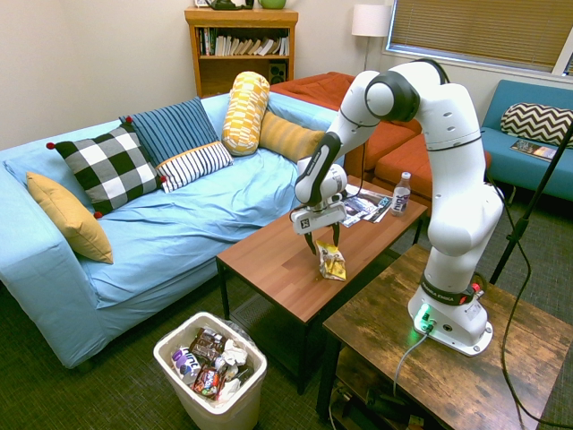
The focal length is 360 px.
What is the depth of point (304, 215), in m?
1.21
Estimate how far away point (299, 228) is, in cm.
121.2
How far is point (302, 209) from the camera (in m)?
1.21
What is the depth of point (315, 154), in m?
0.99
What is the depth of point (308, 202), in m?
1.06
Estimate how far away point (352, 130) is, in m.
0.92
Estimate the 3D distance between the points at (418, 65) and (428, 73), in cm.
2.7
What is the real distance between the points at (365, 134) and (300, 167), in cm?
28.5
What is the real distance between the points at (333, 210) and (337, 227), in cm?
6.9
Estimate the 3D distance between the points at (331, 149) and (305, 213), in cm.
31.8
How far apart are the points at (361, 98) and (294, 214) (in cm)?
47.2
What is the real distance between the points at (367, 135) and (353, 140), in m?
0.04
